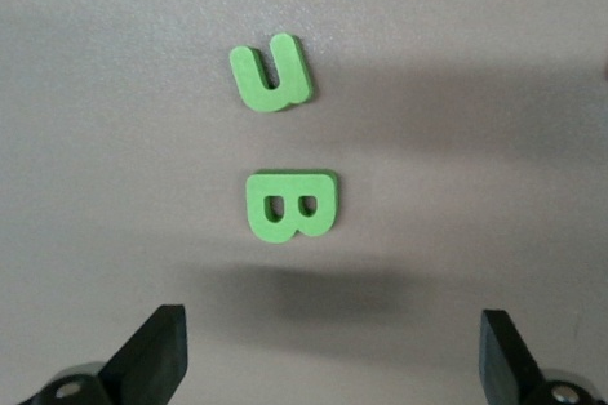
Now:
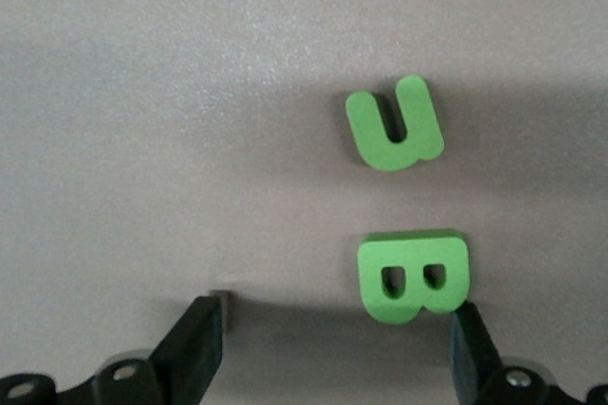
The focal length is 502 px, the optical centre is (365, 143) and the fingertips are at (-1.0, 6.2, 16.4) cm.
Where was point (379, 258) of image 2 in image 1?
[263, 188]
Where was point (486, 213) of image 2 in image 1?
[350, 154]
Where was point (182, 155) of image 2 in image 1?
[101, 99]
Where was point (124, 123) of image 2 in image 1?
[52, 71]
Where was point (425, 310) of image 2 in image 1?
[299, 233]
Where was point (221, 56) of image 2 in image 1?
[131, 15]
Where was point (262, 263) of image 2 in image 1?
[169, 190]
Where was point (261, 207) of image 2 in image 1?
[166, 143]
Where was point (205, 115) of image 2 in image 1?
[119, 66]
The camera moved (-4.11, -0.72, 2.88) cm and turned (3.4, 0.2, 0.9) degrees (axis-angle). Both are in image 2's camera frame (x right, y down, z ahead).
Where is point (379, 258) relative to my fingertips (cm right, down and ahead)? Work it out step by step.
Match in image 1: (263, 188)
Lens distortion: small
Corrected for the turn = (263, 188) rotated by (-3.4, -0.2, -0.9) degrees = (261, 220)
Disparity in x = 261 − 379 = -118 px
Pixels from centre = 261 − 365 = -104 px
Depth = (focal length × move right − pixels from centre × move ahead) / disparity = (502 × (-4.11) − (-104) × 2.88) / (-118) = (-2063.22 − (-299.52)) / (-118) = -1763.7 / (-118) = 14.9 cm
Right of the camera = (x − centre x) × depth / focal length = (379 − 365) × 14.9 / 502 = 0.4 cm
Down from the camera = (y − centre y) × depth / focal length = (258 − 143) × 14.9 / 502 = 3.4 cm
Offset = (right, down, depth) − fingertips = (0.4, 3.4, 14.9) − (-1.0, 6.2, 16.4) = (1.4, -2.8, -1.5) cm
Between the fingers? no
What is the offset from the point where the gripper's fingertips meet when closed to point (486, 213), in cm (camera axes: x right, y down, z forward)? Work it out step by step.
Match in image 1: (350, 154)
Lens distortion: small
Corrected for the turn = (350, 154) rotated by (-3.4, -0.2, -0.9) degrees = (349, 184)
Disparity in x = 349 − 486 = -137 px
Pixels from centre = 349 − 365 = -16 px
Depth = (focal length × move right − pixels from centre × move ahead) / disparity = (502 × (-4.11) − (-16) × 2.88) / (-137) = (-2063.22 − (-46.08)) / (-137) = -2017.14 / (-137) = 14.7 cm
Right of the camera = (x − centre x) × depth / focal length = (486 − 365) × 14.7 / 502 = 3.5 cm
Down from the camera = (y − centre y) × depth / focal length = (213 − 143) × 14.7 / 502 = 2.0 cm
Offset = (right, down, depth) − fingertips = (3.5, 2.0, 14.7) − (-1.0, 6.2, 16.4) = (4.5, -4.2, -1.7) cm
Between the fingers? no
